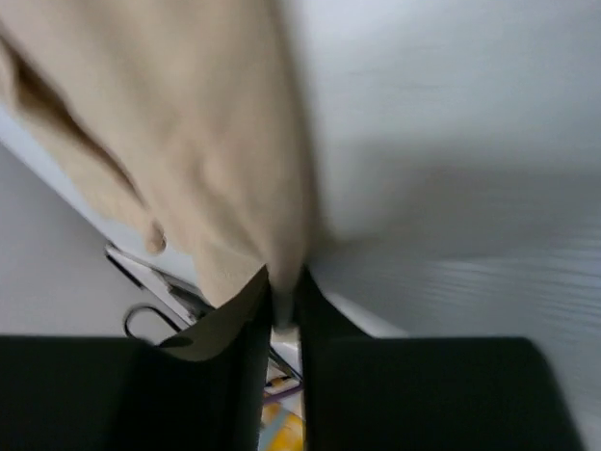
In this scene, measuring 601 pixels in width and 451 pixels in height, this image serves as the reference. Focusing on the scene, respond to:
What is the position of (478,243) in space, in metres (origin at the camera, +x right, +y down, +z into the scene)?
(0.034, 0.003, 0.072)

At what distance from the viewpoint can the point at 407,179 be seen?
0.243 ft

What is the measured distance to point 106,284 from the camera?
0.64 m

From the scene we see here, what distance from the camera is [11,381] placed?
31mm

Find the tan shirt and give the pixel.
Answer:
(188, 138)

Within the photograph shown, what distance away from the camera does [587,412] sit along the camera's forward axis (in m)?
0.10

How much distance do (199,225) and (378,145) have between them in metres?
0.12

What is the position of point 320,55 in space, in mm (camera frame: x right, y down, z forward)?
(4, -31, 68)

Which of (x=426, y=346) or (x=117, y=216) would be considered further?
(x=117, y=216)

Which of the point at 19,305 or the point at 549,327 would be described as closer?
the point at 549,327

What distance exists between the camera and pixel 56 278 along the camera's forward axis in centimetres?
58.5

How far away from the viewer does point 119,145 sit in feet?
0.59

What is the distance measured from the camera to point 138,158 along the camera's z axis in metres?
0.17

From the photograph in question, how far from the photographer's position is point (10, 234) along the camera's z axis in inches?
21.28

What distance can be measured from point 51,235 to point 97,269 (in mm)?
88

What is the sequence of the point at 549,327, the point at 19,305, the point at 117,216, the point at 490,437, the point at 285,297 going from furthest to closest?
the point at 19,305 → the point at 117,216 → the point at 285,297 → the point at 549,327 → the point at 490,437

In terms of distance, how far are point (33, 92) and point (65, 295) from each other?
50.1cm
